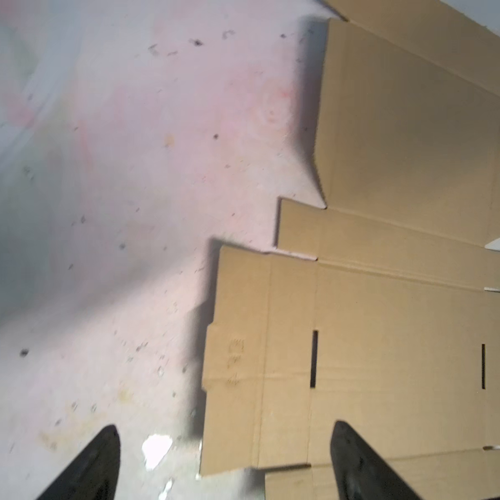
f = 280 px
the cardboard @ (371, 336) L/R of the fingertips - Right.
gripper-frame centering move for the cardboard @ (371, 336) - 0.128 m to the right, 0.064 m down.
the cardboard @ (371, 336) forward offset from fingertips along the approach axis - 0.127 m.
